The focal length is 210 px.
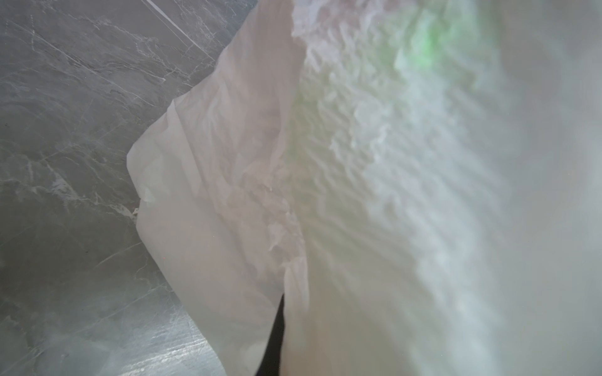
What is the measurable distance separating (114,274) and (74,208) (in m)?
0.07

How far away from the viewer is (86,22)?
0.805 ft

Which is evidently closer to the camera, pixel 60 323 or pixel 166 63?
pixel 60 323

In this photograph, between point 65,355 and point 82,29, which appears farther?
point 82,29

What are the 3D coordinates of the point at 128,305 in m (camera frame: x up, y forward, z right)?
(-0.112, 0.208, -0.165)

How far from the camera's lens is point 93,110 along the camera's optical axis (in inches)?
9.07

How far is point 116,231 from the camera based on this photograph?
216mm

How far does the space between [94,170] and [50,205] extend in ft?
0.15

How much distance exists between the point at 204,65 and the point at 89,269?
25.3 cm

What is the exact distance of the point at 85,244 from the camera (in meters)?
0.21

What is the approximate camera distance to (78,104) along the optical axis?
227 mm

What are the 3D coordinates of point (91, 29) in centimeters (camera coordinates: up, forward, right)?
(17.0, 24.6, -23.8)

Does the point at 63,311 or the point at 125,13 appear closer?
the point at 63,311

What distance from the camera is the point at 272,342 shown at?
64 millimetres

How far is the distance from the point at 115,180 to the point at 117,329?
0.454ft

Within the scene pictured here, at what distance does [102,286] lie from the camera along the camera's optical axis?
204mm

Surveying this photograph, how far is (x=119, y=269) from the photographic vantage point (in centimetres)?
21.1
